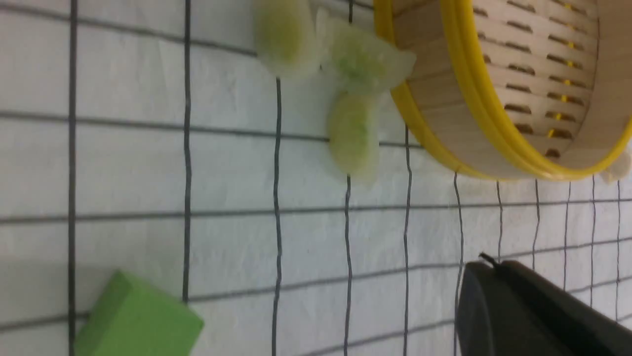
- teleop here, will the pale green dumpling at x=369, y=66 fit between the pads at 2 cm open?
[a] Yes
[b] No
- [b] No
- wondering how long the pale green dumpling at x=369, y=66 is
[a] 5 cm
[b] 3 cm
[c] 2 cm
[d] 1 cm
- [a] 5 cm
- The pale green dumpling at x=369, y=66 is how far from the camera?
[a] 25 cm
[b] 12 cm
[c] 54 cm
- [a] 25 cm
